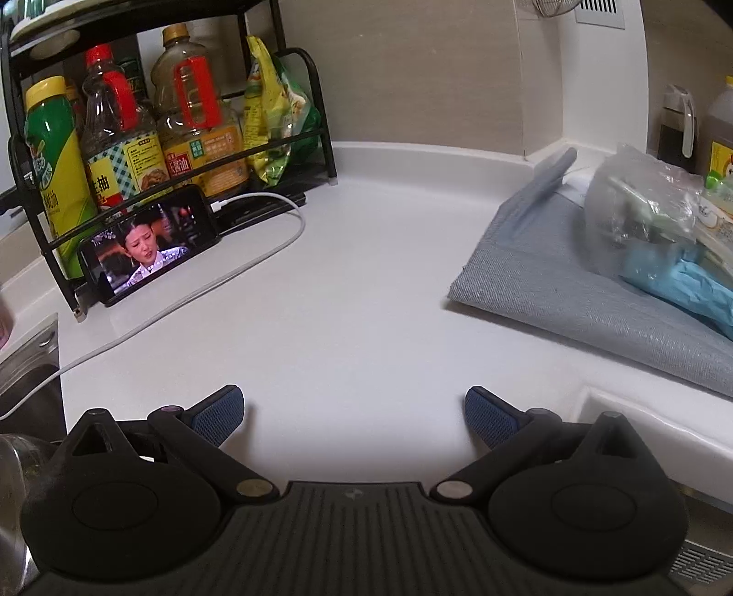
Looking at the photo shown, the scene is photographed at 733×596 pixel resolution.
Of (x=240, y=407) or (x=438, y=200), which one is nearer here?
(x=240, y=407)

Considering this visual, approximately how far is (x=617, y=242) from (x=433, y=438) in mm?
196

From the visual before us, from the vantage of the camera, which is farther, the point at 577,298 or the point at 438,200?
the point at 438,200

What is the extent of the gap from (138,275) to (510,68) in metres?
0.460

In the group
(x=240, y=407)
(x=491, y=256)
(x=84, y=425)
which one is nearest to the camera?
(x=84, y=425)

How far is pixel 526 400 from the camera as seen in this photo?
0.511 feet

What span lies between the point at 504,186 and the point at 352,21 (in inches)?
11.71

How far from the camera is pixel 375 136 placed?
43.8cm

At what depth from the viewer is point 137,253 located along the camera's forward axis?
315mm

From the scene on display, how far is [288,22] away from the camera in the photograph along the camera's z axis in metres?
0.387

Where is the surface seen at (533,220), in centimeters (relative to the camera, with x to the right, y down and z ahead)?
(16.7, -8.0, 28.5)

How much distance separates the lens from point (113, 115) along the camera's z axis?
0.854ft

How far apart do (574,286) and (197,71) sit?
440 mm

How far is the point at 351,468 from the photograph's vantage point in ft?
0.470

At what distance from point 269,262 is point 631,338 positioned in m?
0.300

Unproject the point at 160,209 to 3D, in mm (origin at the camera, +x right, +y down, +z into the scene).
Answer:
(-221, -107, 327)

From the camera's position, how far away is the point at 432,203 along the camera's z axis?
0.383 m

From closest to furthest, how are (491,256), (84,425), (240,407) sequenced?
(84,425) → (240,407) → (491,256)

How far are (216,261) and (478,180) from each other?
30.8 centimetres

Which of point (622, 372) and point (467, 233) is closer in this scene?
point (622, 372)

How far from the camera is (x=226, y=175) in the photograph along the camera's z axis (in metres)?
0.382

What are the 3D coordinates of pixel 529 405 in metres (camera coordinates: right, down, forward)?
(0.088, 0.051, 0.153)

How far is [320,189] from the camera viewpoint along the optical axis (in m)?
0.481
